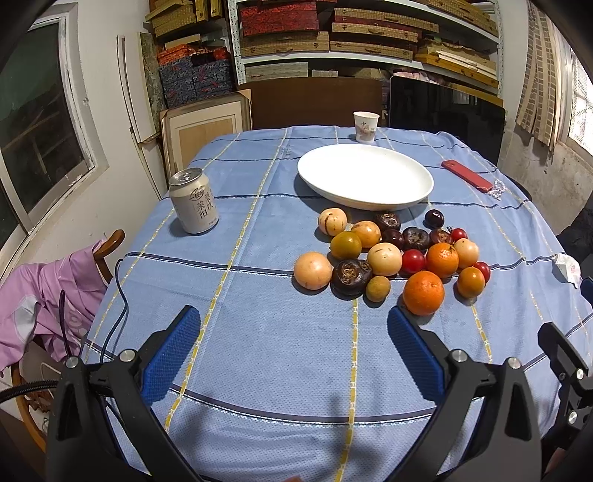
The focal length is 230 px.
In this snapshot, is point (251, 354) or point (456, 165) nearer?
point (251, 354)

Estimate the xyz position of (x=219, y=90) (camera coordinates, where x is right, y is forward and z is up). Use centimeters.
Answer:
(-49.3, 122.8, 103.8)

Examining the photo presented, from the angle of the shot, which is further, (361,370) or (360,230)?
(360,230)

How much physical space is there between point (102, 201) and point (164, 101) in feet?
2.907

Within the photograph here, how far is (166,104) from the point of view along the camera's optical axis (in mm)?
1260

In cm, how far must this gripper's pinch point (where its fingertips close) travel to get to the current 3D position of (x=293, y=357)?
10.0

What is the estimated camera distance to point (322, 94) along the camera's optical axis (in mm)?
1167

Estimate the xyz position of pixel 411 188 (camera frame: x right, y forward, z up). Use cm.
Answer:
(22.5, 38.1, 10.7)

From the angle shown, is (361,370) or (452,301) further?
(452,301)

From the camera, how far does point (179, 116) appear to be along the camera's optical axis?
121.6cm

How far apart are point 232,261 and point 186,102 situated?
61.96 inches

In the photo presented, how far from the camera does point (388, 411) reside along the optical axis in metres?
0.146

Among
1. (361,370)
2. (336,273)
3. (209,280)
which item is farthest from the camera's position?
(209,280)

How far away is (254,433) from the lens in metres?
0.142

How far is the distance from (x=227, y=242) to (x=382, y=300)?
0.222 m

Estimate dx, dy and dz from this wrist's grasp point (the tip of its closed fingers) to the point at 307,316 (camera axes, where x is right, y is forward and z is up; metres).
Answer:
(0.015, 0.100, -0.041)

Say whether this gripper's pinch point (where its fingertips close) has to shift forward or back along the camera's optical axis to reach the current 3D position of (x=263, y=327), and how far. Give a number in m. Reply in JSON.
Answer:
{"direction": "forward", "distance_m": 0.093}

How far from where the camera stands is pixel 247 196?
40.4cm

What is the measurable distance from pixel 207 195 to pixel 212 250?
8.1cm

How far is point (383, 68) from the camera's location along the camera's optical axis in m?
1.084

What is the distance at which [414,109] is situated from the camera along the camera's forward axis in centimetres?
107.8

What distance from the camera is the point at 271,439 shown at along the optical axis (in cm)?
13.5

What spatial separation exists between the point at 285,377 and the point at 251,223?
23.5 centimetres

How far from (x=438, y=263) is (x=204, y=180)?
332mm

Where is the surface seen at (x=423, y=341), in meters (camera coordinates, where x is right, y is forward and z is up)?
(0.052, 0.075, -0.039)

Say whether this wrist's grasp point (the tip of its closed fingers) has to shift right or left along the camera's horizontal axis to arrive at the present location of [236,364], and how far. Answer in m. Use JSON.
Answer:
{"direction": "left", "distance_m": 0.054}

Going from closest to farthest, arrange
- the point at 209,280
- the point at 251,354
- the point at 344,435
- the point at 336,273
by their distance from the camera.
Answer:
the point at 344,435
the point at 251,354
the point at 336,273
the point at 209,280
